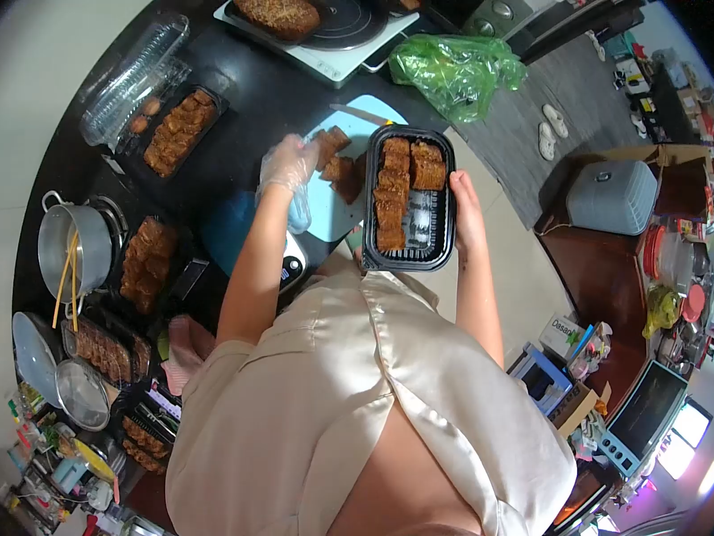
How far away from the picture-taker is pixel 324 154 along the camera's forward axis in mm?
457

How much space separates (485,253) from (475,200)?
0.082 meters

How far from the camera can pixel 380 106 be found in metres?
0.470

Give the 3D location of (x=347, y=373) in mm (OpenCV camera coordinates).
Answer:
(-7, 86, 213)

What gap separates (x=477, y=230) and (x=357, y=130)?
286 mm

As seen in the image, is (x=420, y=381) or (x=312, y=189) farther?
(x=312, y=189)

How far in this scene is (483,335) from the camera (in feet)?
1.280

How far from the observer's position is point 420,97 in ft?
1.592

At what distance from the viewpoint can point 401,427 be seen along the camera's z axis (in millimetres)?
196

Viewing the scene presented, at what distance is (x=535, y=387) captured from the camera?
1.698m

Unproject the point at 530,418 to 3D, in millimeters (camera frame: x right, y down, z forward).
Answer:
(153, 127, 176)

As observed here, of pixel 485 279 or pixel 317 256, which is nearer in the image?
pixel 485 279

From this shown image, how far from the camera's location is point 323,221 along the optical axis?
1.660 ft

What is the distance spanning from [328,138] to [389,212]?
0.189m

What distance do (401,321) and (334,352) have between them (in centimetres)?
7.9

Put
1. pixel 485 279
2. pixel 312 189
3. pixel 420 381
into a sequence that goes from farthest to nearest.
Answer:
pixel 312 189 → pixel 485 279 → pixel 420 381

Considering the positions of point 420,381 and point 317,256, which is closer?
point 420,381

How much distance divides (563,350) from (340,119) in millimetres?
1811

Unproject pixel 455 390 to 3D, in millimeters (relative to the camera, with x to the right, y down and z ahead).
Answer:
(84, 101, 204)

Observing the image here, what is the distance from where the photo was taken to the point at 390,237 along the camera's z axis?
0.404 meters

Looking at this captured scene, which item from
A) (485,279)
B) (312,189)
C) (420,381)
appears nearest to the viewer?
(420,381)

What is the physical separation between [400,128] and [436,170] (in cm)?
8.4

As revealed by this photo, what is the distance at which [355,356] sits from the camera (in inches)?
8.99
